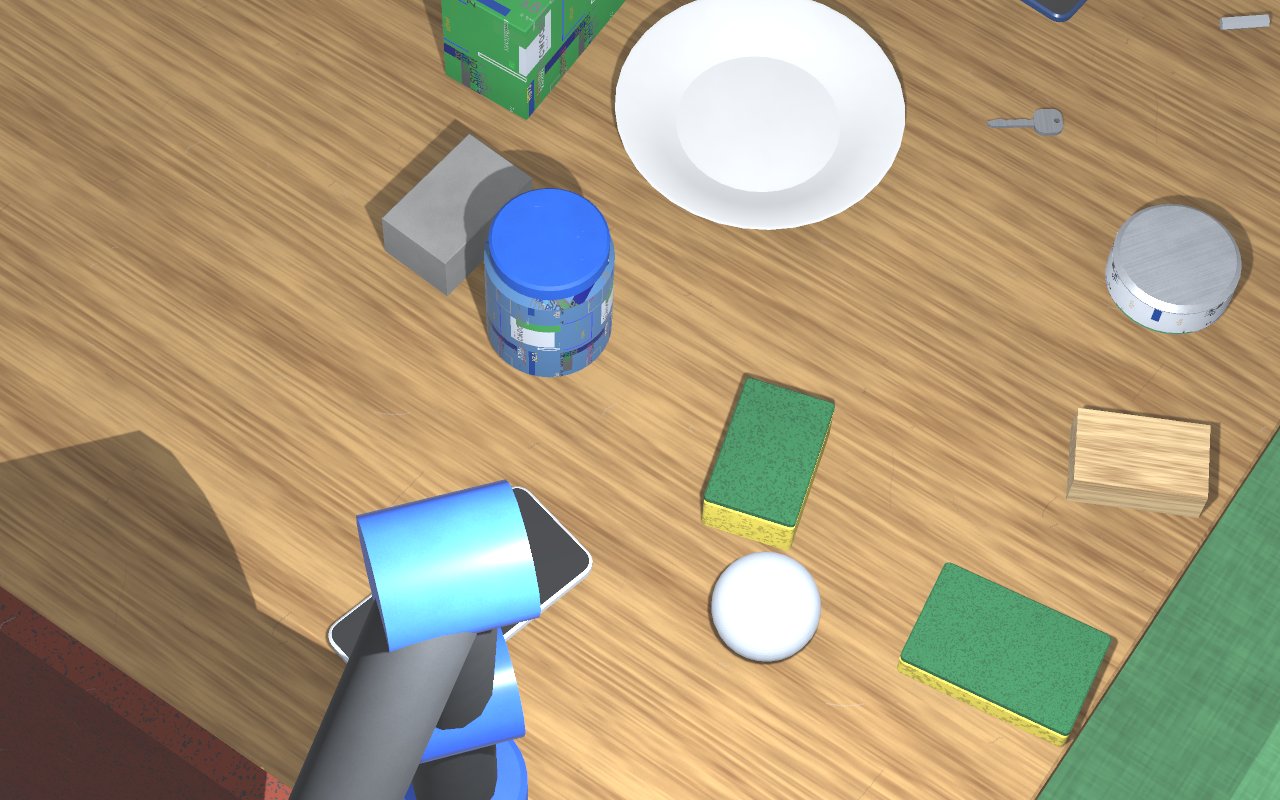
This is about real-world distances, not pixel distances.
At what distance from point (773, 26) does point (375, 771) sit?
79.3 cm

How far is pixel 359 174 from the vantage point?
177.6 centimetres

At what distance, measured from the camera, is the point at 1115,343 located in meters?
1.731

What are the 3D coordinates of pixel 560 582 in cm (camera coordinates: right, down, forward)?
(-4.9, 11.3, 162.6)

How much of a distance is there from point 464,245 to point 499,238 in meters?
0.083

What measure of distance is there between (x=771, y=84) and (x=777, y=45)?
0.031 m

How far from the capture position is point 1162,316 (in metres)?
1.714

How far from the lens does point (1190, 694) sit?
2.480 m

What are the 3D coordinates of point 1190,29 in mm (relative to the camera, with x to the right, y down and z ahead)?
(390, -262, 1857)

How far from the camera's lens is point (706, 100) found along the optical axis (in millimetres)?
1809

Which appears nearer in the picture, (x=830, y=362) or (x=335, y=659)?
(x=335, y=659)

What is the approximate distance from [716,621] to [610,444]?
15.8 cm

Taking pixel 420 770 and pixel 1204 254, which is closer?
pixel 420 770

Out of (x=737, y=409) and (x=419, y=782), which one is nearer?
(x=419, y=782)

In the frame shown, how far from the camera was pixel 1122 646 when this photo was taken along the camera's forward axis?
1.626 meters

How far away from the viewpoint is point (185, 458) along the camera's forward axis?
5.475 ft

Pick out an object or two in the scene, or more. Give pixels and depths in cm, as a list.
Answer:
- ball (766, 606): 156.2 cm
- sponge (1004, 653): 159.5 cm

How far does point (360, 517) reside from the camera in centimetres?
119.0
